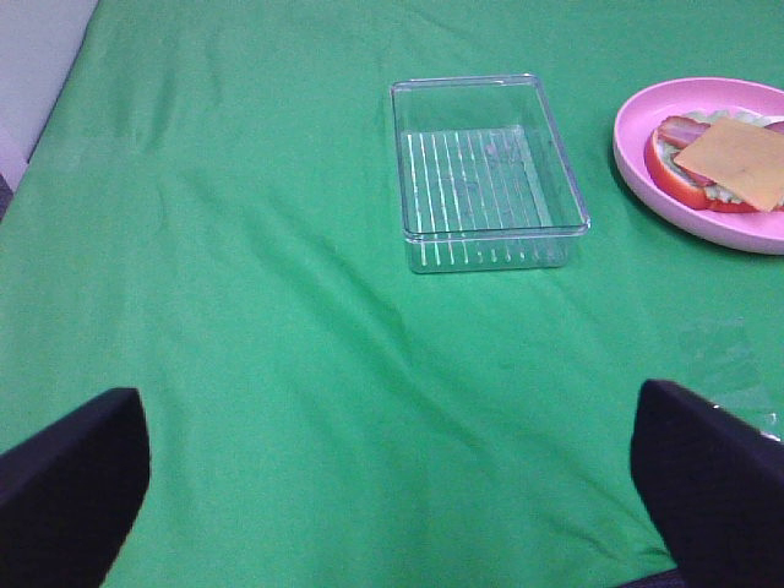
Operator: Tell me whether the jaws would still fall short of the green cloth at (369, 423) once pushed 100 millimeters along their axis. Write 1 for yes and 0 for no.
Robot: 1
